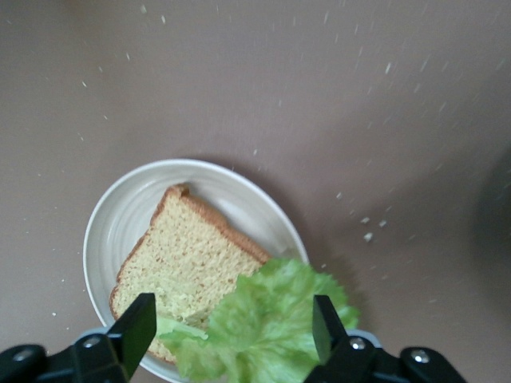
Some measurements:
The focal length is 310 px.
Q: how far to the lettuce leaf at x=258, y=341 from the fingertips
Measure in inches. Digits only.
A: 1.2
